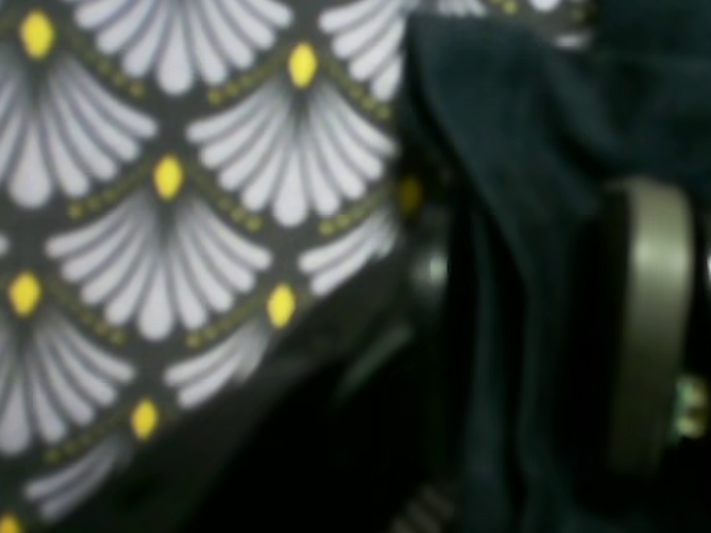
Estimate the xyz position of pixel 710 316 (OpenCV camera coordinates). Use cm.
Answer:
(4.7, 0.7, 8.7)

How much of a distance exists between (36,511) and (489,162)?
92 millimetres

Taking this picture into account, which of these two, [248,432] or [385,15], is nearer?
[248,432]

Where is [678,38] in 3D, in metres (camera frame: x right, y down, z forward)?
(0.050, -0.036, 0.104)

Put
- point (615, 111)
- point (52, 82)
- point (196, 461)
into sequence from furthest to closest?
point (52, 82) → point (615, 111) → point (196, 461)

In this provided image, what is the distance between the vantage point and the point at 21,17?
0.13m

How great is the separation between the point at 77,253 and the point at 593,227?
0.08 m

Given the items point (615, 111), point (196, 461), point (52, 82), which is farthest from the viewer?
point (52, 82)

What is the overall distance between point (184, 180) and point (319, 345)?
49mm

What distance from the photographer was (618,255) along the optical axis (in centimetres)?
9.1

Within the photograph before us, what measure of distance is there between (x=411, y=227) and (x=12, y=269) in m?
0.06

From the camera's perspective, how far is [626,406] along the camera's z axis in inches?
3.55

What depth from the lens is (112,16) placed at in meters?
0.12

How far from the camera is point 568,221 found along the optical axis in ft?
0.35

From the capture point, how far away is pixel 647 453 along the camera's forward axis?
0.09 m

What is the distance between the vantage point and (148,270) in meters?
0.13

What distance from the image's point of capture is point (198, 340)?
128 millimetres

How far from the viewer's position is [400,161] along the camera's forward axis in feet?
0.40

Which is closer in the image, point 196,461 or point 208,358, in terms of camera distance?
point 196,461

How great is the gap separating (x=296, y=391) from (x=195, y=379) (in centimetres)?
5.0

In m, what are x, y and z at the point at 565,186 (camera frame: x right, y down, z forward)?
(0.032, -0.013, 0.107)

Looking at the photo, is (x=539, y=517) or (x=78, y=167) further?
(x=78, y=167)

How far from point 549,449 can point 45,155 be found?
90 mm
